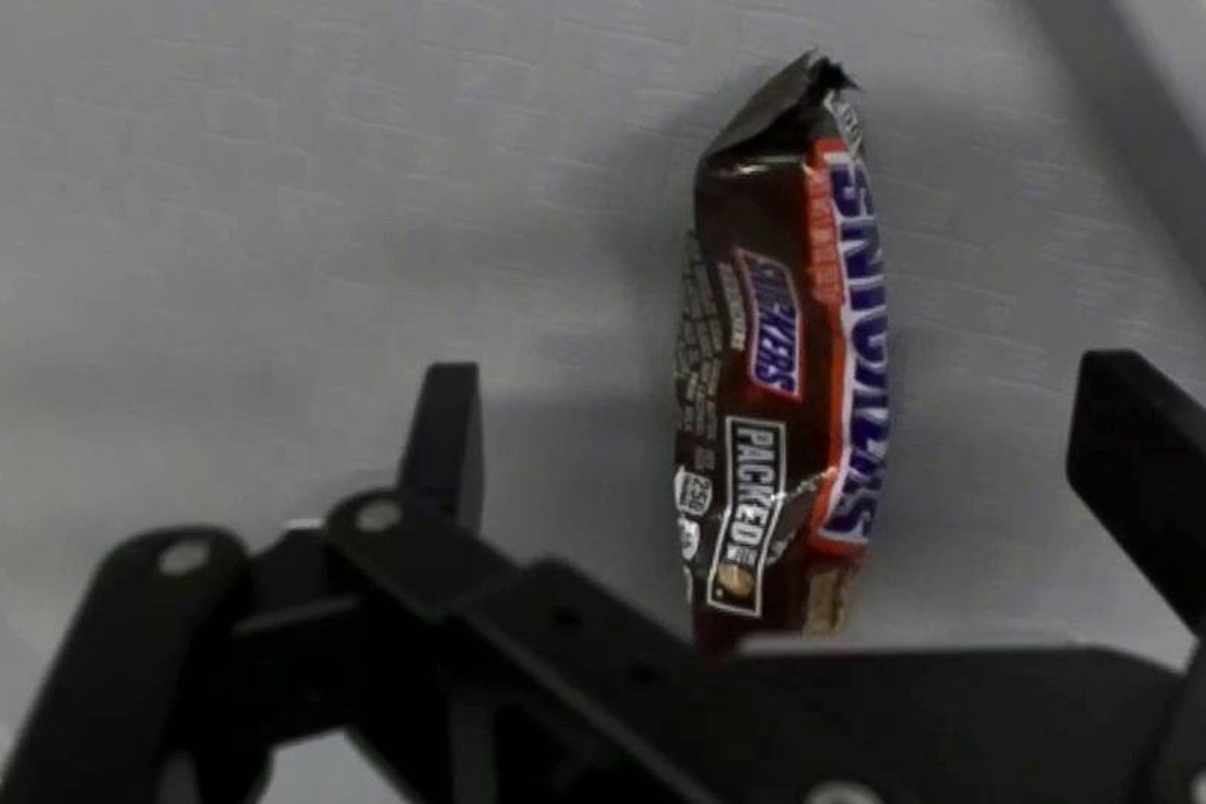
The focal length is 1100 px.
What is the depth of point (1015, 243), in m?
0.193
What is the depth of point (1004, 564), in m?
0.215
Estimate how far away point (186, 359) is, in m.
0.235
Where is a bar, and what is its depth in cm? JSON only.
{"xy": [780, 397], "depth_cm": 19.1}
